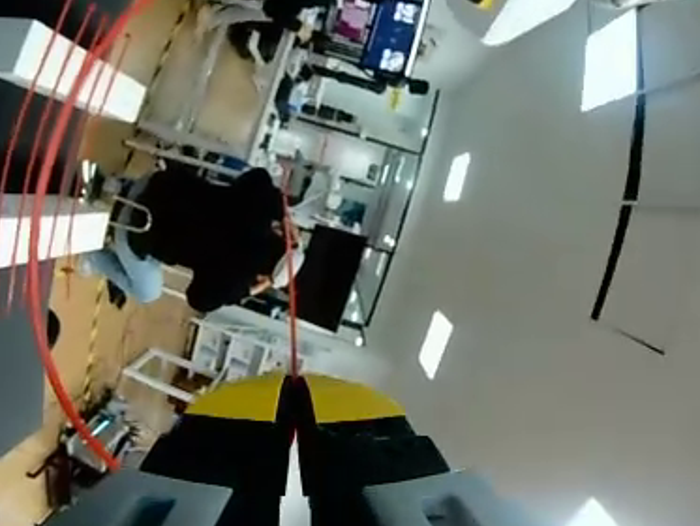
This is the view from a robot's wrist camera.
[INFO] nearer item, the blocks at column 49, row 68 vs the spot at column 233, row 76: the blocks at column 49, row 68
